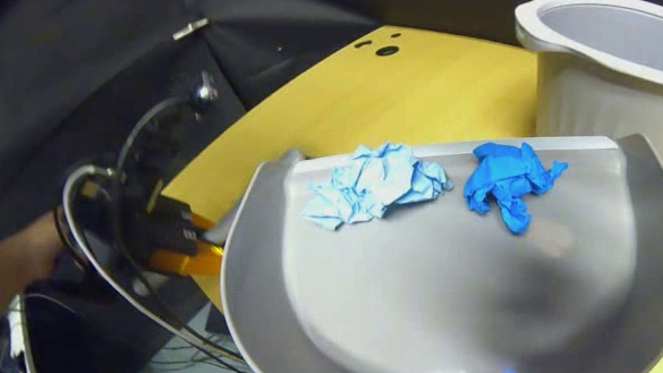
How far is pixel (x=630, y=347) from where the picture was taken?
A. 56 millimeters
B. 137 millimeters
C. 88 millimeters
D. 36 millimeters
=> C
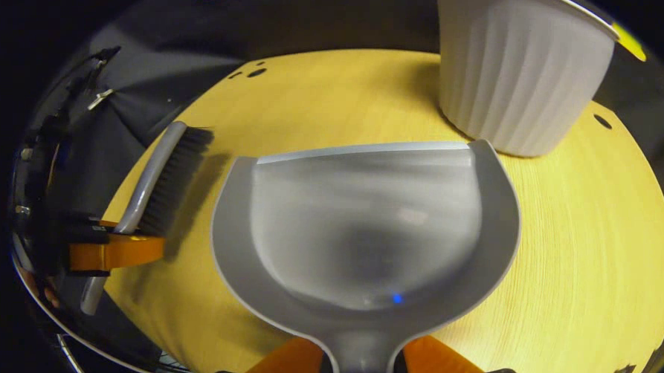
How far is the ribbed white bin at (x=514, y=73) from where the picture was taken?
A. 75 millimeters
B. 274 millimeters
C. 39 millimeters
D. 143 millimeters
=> D
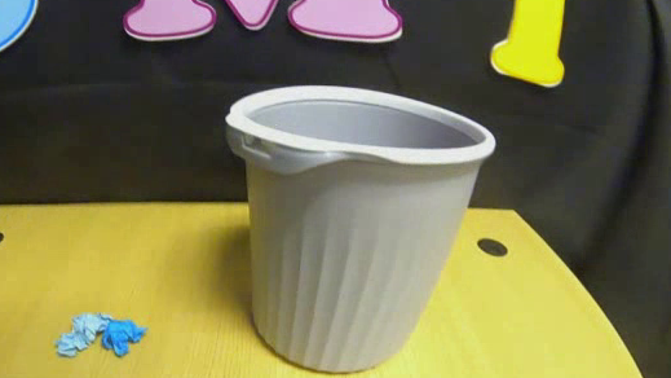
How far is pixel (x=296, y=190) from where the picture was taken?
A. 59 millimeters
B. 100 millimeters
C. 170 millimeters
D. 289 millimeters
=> D
